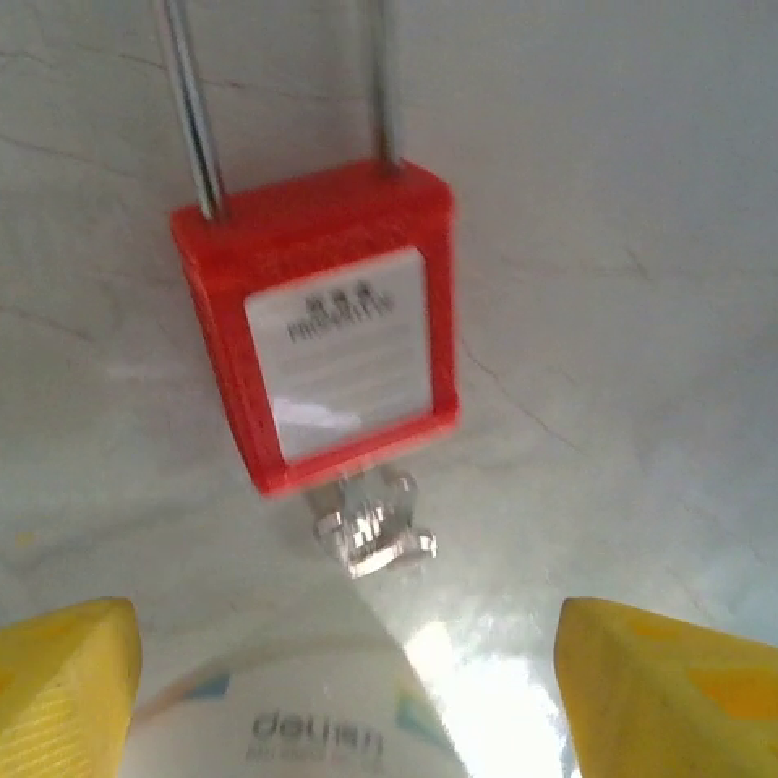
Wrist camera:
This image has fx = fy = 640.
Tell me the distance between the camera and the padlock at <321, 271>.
0.088 meters

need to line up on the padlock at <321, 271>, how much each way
Left 0.004 meters and up 0.048 meters

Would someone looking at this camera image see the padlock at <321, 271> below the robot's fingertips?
No

